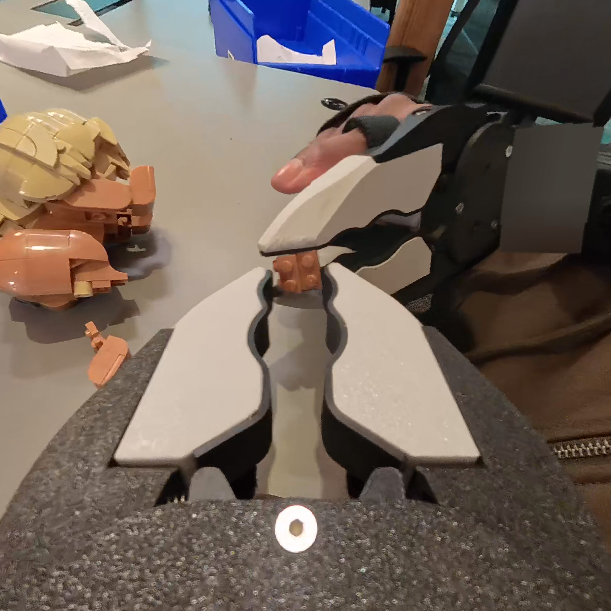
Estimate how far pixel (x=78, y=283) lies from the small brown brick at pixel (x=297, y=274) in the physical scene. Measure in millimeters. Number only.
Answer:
113
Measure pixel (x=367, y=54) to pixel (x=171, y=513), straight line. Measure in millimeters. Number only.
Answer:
666
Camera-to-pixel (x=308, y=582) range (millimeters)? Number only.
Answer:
46
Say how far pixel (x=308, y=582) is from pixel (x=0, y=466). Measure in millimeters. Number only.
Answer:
162
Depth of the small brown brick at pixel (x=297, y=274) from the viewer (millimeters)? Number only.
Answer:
136
